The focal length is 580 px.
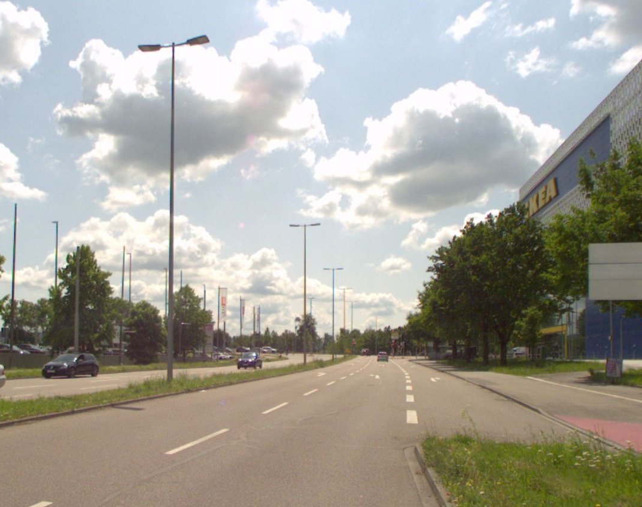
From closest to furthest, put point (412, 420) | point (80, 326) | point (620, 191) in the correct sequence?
point (412, 420) → point (620, 191) → point (80, 326)

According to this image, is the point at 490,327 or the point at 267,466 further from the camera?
the point at 490,327

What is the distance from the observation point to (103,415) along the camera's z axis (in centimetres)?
1156

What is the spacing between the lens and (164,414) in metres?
12.5

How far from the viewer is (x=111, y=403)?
43.7 ft

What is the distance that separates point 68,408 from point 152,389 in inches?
220

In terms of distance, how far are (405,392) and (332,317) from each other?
5357cm

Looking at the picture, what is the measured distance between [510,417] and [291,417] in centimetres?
578

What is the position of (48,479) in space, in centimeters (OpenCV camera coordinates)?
(-310, 250, 593)

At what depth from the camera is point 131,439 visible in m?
8.82

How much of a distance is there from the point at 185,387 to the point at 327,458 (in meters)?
11.5

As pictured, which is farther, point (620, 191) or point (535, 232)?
point (535, 232)

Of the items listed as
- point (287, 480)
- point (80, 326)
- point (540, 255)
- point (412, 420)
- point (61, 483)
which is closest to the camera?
point (61, 483)

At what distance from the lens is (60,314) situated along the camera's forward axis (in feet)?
148

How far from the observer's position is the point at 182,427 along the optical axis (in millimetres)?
10566

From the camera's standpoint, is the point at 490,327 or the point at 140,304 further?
the point at 490,327

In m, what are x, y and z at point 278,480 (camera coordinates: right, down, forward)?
(-0.53, 2.68, 6.68)

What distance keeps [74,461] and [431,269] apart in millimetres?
54527

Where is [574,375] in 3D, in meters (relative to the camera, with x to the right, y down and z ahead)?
(14.51, 7.26, 36.38)

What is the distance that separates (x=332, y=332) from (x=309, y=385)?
52.4m

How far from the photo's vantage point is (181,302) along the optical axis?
236 ft

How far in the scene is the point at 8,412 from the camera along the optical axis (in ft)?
32.8

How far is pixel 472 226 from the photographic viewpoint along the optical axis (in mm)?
60766
